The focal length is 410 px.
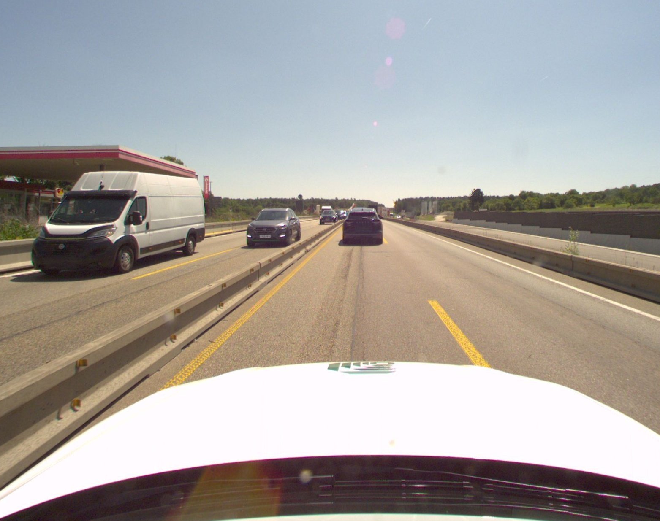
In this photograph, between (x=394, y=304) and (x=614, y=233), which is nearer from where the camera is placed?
(x=394, y=304)

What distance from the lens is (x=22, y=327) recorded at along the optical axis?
19.3ft

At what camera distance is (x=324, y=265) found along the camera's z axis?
1151 cm

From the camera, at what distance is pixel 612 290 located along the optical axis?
7765 mm

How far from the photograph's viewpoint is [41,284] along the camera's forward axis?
9395 millimetres

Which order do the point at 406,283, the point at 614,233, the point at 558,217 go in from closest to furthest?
the point at 406,283 < the point at 614,233 < the point at 558,217

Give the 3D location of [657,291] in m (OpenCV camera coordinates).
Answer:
(5.74, 0.54, 6.93)

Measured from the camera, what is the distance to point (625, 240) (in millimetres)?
54742

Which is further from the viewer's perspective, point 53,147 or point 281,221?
point 53,147

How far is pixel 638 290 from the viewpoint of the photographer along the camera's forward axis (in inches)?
287

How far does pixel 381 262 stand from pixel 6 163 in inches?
1195

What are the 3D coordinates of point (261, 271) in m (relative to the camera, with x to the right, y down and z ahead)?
(-1.37, 0.19, 8.60)

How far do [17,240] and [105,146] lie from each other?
1809 cm

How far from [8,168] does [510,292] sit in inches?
1488

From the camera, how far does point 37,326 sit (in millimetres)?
5994

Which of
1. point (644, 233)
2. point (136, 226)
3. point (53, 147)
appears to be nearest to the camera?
point (136, 226)

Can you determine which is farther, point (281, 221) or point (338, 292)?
point (281, 221)

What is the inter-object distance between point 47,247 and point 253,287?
256 inches

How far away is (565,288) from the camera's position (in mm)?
7972

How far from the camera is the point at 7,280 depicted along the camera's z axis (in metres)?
10.0

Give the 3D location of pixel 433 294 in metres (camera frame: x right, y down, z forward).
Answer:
(1.86, 0.58, 7.30)

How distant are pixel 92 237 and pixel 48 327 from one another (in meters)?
5.14

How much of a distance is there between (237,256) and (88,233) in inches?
187
